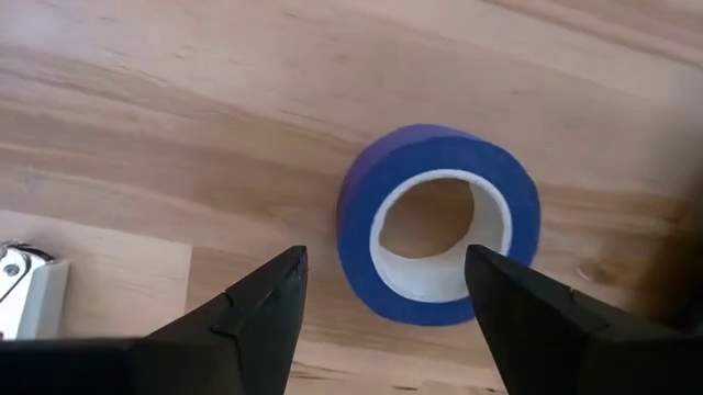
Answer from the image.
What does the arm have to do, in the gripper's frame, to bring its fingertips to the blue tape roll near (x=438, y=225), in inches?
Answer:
right 0.7 inches, up 0.1 inches, forward 0.8 inches
